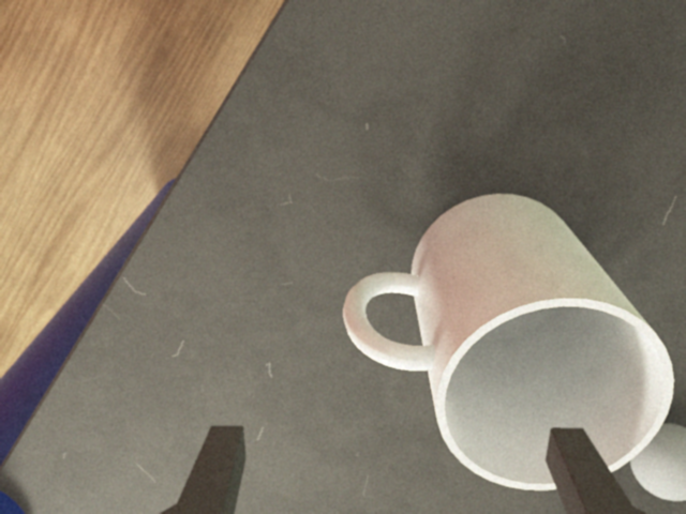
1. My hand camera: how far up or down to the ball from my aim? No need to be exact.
down by 159 mm
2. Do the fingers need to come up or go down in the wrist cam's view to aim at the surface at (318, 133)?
up
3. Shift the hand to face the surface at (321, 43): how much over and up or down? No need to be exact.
left by 24 mm; up by 59 mm
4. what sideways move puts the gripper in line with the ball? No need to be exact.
right by 165 mm
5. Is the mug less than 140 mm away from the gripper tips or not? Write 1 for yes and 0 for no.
0
